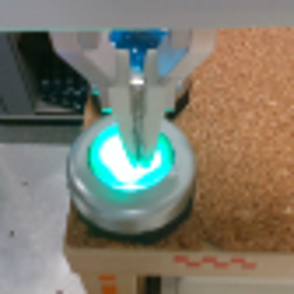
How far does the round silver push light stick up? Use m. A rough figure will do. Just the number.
0.04
